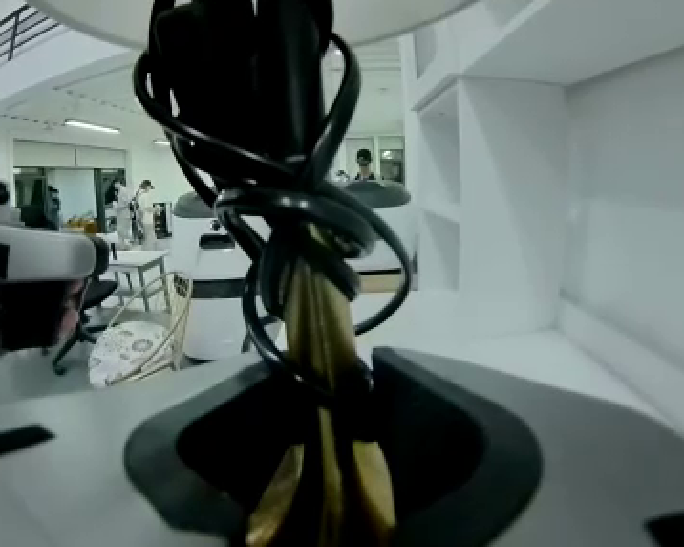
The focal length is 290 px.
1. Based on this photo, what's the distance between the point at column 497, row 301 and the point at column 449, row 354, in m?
0.132
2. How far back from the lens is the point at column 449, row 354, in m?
0.531
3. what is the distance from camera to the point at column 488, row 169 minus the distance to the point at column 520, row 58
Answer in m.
0.137
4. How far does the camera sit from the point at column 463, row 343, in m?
0.545
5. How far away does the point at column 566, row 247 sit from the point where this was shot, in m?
0.490
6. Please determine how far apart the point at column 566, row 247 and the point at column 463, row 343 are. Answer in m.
0.273
